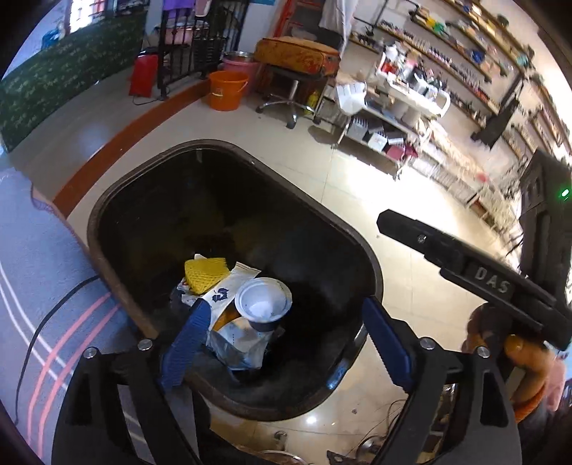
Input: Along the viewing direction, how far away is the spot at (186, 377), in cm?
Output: Approximately 11.8 cm.
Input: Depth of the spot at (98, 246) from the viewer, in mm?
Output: I'd estimate 144 mm.
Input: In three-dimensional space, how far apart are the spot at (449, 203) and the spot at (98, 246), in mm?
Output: It's about 2208 mm.
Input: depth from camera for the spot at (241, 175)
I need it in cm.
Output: Depth: 26.0 cm.
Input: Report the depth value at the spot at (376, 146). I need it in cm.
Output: The spot at (376, 146) sits about 127.4 cm away.
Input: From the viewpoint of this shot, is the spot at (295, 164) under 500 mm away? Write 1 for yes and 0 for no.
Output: 0
